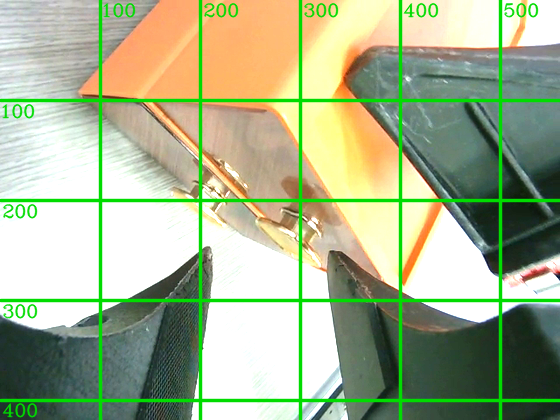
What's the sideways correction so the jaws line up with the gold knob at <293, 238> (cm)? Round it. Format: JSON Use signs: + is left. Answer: {"left_cm": -1}
